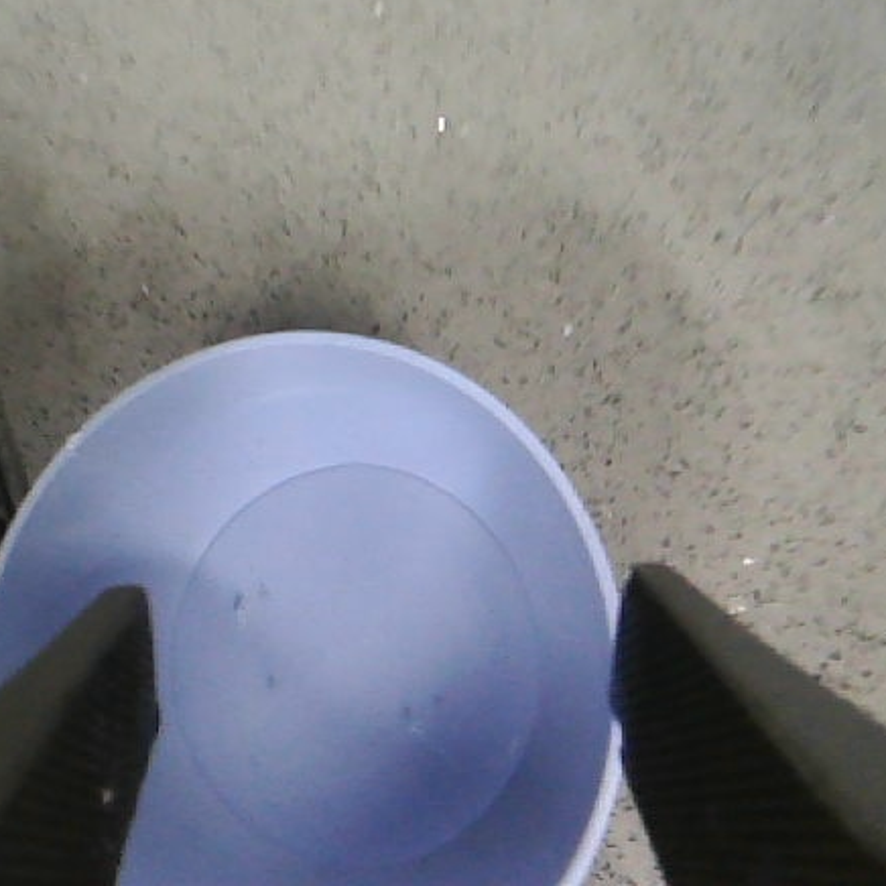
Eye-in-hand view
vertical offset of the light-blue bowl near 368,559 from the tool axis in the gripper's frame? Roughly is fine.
Shift 8 centimeters down.

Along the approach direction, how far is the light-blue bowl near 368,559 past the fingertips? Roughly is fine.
15 centimeters or so.

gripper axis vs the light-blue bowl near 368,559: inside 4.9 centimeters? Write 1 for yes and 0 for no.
0

